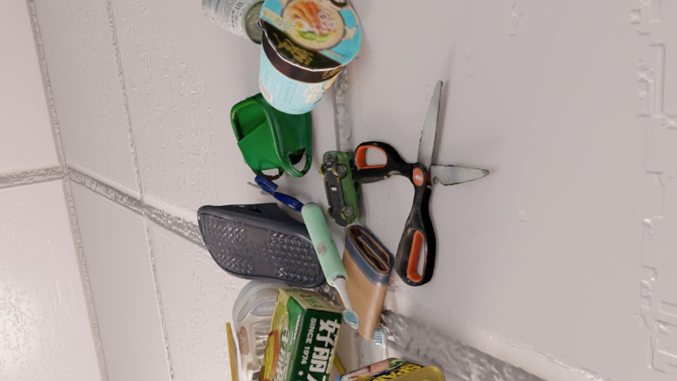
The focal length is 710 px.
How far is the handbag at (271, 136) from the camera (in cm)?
94.8
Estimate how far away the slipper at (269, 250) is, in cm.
102.9
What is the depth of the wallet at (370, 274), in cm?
85.6
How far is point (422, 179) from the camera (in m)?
0.725
